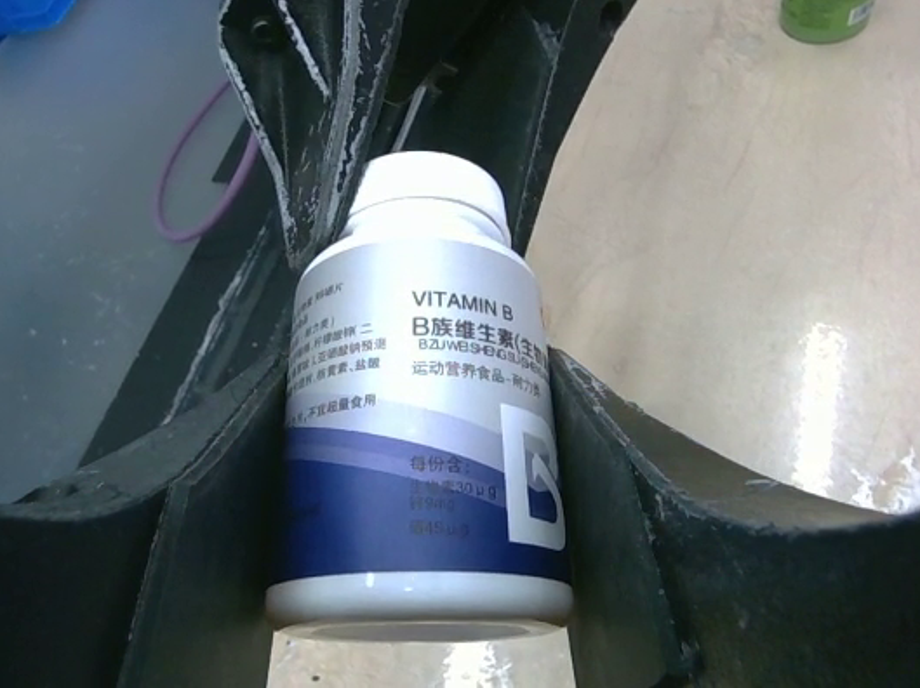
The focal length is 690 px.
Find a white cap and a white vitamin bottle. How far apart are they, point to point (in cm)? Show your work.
White cap: at (397, 176), depth ≈ 13.5 cm
White vitamin bottle: at (423, 535), depth ≈ 9.4 cm
Offset across the image ≈ 5.6 cm
Depth offset = 13.5 − 9.4 = 4.1 cm
Distance = √(offset across the image² + depth offset²) = √(5.6² + 4.1²) = 6.9 cm
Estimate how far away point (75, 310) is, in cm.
47.6
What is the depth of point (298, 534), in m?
0.100
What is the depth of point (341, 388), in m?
0.108
